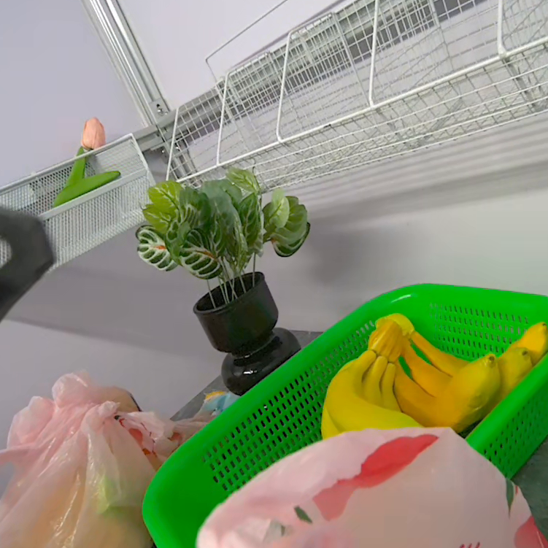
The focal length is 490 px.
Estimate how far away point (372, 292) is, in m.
0.73
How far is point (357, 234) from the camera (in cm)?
69.8
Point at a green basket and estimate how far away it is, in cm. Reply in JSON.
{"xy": [471, 323], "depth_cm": 51.4}
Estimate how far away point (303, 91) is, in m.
0.61
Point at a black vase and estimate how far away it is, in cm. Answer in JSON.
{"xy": [238, 323], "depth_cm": 54.8}
